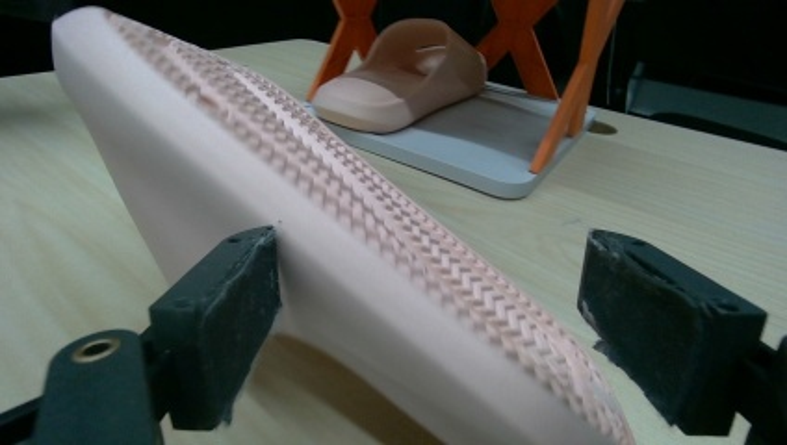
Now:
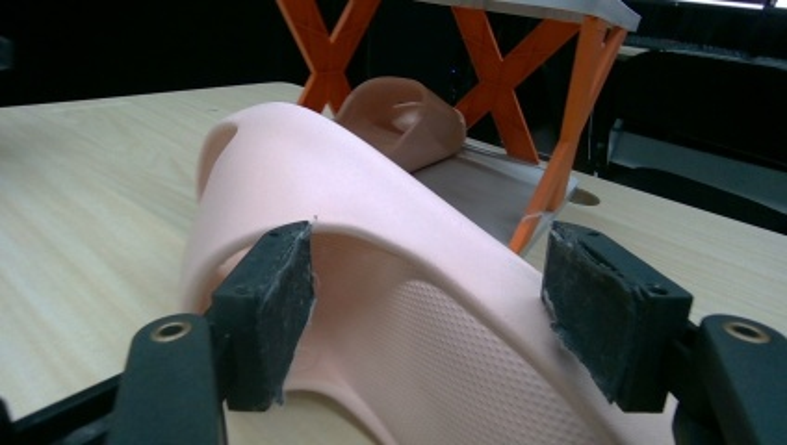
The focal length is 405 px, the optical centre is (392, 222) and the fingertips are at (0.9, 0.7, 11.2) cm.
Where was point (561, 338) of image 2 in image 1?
[583, 155]
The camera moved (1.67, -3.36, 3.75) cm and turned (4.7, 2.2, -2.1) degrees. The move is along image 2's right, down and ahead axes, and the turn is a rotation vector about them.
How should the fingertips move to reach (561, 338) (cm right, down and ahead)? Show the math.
In image 1: (583, 155)
Lens distortion: small
Without the rotation = (583, 155) rotated by (-4.7, -2.2, 2.1) degrees = (564, 196)
Parallax in y = 196 - 338 = -142 px
Pixels from centre = 196 - 222 = -26 px
Depth = (focal length · move down - pixels from centre · move ahead) / parallax = (405 · (-3.36) - (-26) · 3.75) / (-142) = (-1360.8 - (-97.5)) / (-142) = -1263.3 / (-142) = 8.9 cm
Right of the camera = (x - centre x) · depth / focal length = (561 - 392) · 8.9 / 405 = 3.7 cm
Down from the camera = (y - centre y) · depth / focal length = (338 - 222) · 8.9 / 405 = 2.5 cm
From the fingertips = (right, down, depth) - fingertips = (3.7, 2.5, 8.9) - (0.9, 0.7, 11.2) = (2.8, 1.8, -2.3) cm
Is that point where the fingertips would close? maybe
